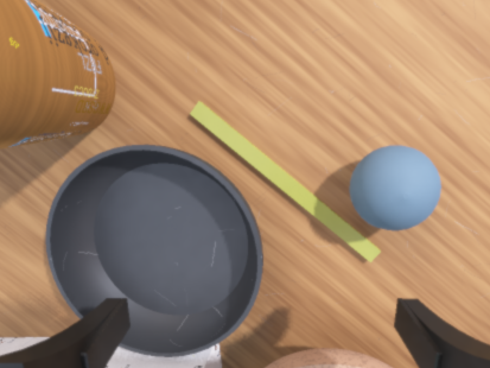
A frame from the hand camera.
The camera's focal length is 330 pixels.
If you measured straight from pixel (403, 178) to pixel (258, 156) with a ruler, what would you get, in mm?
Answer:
74
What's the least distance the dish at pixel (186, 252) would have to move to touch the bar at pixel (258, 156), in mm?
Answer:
15
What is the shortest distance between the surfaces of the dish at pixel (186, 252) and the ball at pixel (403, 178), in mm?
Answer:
47
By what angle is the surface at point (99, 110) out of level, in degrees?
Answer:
83
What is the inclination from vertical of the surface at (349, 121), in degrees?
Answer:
90
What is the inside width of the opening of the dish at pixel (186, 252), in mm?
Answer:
109
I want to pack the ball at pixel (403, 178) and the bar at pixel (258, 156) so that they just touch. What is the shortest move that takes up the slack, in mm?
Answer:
13
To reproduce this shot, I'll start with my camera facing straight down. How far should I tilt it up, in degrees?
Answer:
13
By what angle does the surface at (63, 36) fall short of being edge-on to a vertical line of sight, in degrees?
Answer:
5
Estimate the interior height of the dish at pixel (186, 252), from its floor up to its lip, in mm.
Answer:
24
